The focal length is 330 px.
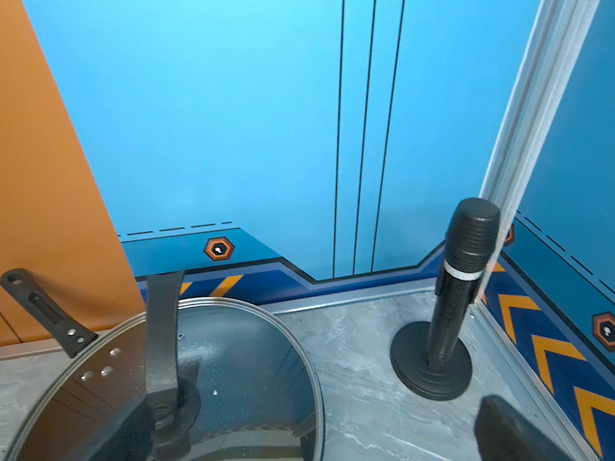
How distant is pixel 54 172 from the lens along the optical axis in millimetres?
417

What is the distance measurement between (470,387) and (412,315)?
0.129 m

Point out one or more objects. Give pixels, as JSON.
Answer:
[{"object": "big lid", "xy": [251, 396]}]

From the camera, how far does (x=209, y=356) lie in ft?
1.548

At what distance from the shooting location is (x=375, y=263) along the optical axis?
1.989ft

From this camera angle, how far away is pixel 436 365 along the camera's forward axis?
42.3cm

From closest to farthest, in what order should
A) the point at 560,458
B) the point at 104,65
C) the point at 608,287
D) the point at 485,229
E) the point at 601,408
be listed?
the point at 560,458 < the point at 485,229 < the point at 104,65 < the point at 608,287 < the point at 601,408

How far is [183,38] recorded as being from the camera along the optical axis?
0.365m

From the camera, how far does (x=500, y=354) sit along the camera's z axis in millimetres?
518

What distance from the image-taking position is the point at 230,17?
0.362 m

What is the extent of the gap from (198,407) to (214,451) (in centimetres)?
10.6

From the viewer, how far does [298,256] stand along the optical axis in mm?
565

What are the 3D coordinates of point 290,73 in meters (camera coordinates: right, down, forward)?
(-0.020, -0.179, 0.404)

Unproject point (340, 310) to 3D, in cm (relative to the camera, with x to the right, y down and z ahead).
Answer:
(5.6, 12.8, 56.9)

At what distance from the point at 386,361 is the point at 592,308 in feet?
0.902

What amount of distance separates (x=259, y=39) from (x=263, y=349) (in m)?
0.362

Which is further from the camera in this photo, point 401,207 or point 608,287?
point 401,207

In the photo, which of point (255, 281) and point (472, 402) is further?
point (255, 281)
